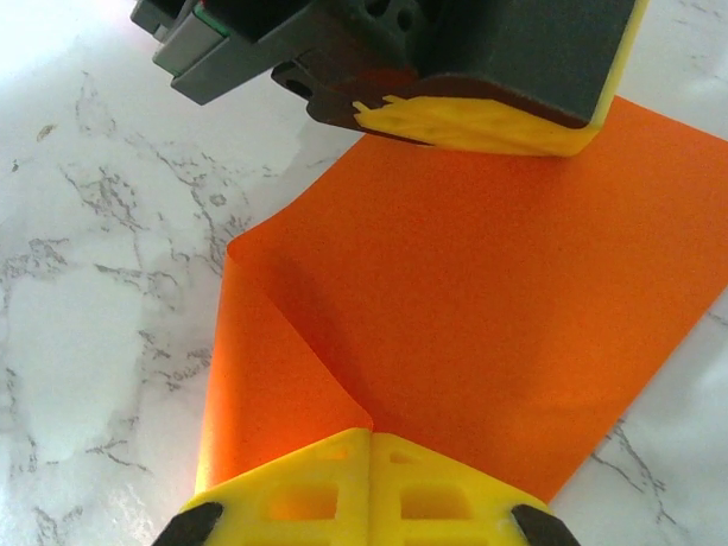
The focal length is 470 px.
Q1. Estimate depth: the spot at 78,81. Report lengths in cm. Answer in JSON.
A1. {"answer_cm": 17.4}

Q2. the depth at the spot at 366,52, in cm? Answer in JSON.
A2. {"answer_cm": 6.5}

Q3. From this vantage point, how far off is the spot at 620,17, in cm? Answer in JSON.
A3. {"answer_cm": 8.5}

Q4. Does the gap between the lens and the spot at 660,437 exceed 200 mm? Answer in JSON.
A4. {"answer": false}

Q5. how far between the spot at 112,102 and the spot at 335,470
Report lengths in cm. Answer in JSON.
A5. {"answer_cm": 15.5}

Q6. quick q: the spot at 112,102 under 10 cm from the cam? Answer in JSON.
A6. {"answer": false}

